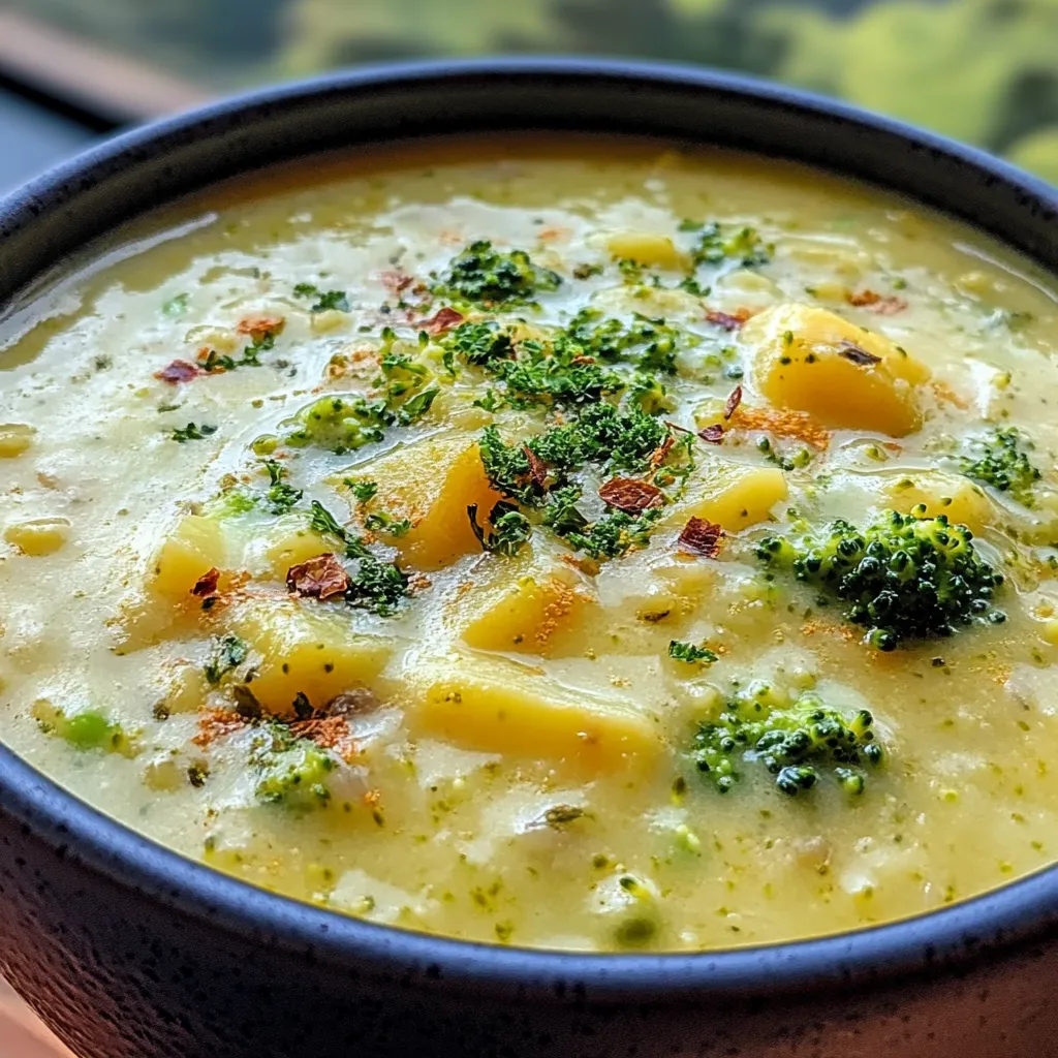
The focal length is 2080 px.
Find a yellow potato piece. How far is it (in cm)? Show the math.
Pixel: (532, 716)
Opposite edges: (423, 693), (659, 744)
Span in the image = sqrt((659 - 423)^2 + (744 - 693)^2) = 241 px
True span ≈ 2.7 cm
Distance from the camera = focal length * true span / span in the image = 2080 * 2.7 / 241 = 23.3 cm
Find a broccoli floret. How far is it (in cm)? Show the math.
Pixel: (894, 573)
Opposite edges: (758, 546), (994, 592)
Span in the image = sqrt((994 - 758)^2 + (592 - 546)^2) = 240 px
True span ≈ 2.8 cm
Distance from the camera = focal length * true span / span in the image = 2080 * 2.8 / 240 = 24.3 cm
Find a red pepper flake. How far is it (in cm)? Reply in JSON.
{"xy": [877, 303], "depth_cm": 30.1}
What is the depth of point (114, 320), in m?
0.290
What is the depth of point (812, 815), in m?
0.227
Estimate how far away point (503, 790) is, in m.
0.226
